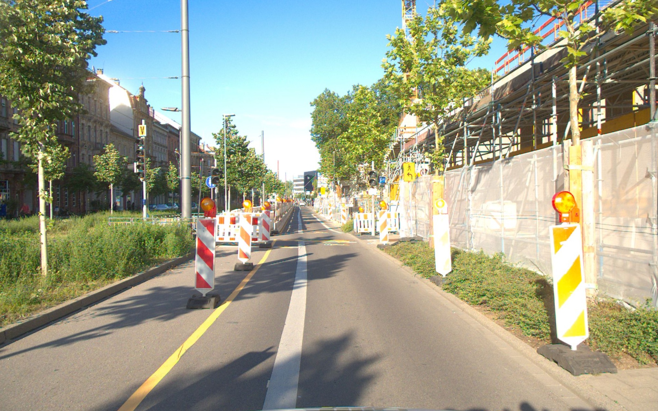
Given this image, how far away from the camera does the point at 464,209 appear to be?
46.4 ft

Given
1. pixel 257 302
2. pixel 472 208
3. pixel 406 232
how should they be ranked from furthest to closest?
pixel 406 232 > pixel 472 208 > pixel 257 302

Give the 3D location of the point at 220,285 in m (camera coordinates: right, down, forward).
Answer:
(-2.14, 1.48, 10.40)

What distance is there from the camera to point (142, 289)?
385 inches

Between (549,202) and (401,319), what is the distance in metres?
3.50

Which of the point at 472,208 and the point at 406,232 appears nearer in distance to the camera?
the point at 472,208

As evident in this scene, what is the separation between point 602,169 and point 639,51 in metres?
3.23

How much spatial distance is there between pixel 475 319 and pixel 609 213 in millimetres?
2207

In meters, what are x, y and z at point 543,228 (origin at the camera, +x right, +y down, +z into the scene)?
(3.55, 0.43, 9.42)

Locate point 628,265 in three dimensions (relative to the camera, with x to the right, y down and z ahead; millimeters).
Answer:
(3673, 753, 6913)

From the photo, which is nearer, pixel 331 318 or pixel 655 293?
pixel 655 293

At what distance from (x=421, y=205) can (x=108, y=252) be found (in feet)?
37.3

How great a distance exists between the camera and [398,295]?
9.29 m

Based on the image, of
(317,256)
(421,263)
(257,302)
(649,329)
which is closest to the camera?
(649,329)

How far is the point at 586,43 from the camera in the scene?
668 cm

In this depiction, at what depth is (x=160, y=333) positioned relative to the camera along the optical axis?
6544 mm

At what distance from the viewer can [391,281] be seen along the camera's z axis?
11.1m

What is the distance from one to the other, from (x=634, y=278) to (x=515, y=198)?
157 inches

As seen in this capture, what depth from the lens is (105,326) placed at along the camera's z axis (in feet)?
22.9

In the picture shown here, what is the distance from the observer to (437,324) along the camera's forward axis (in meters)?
7.09

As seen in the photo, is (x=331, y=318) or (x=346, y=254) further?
(x=346, y=254)

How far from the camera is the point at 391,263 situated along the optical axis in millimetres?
14467

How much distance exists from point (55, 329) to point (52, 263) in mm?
4417
